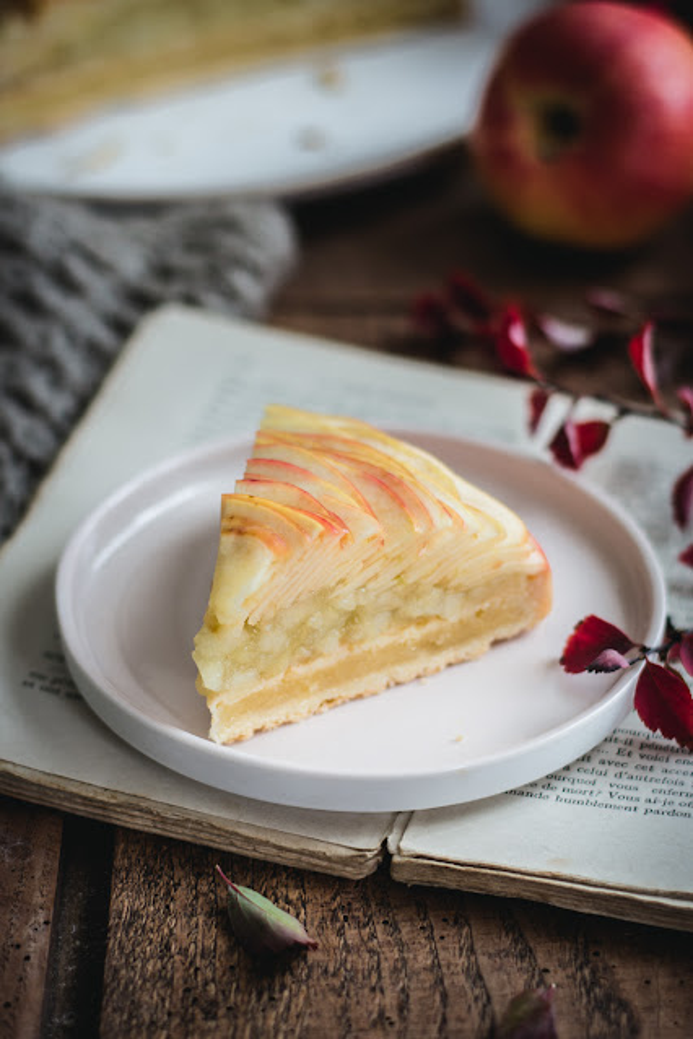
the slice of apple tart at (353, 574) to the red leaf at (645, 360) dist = 11.4cm.
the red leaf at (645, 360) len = 2.5cm.
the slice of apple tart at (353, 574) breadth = 7.9cm.
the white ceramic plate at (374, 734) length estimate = 15.4cm.
